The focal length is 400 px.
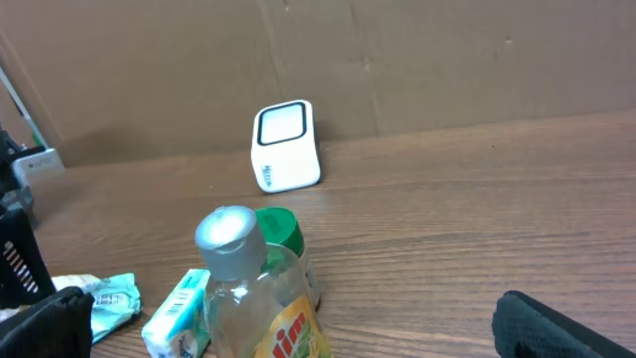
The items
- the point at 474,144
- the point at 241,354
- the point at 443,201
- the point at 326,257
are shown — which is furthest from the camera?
the point at 474,144

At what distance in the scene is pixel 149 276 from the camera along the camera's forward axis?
1.485 feet

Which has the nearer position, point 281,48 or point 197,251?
point 197,251

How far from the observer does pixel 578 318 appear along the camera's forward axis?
0.28 meters

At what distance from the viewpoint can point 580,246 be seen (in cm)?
33.8

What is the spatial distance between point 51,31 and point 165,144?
0.32 meters

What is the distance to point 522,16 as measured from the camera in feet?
1.61

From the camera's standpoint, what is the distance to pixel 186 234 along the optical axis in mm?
514

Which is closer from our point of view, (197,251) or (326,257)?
(326,257)

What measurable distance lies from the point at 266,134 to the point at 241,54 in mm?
177

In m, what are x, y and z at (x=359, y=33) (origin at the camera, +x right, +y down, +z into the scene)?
(0.060, -0.209, 0.566)

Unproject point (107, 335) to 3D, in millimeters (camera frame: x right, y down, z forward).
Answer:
(-204, 151, 383)

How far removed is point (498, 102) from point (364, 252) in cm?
31.3

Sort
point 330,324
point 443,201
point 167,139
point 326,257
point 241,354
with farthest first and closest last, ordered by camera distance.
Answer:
1. point 167,139
2. point 443,201
3. point 326,257
4. point 330,324
5. point 241,354

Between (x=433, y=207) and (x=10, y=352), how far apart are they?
1.340 feet

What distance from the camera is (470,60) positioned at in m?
0.54

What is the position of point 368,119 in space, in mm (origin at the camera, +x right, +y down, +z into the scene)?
(79, -94, 633)

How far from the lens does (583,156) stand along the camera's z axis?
1.477 ft

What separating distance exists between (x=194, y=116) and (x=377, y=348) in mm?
581

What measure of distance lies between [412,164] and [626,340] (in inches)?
11.99

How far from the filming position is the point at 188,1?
0.63 meters

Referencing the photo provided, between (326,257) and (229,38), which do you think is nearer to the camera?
(326,257)

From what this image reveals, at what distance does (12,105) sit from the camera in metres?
0.92
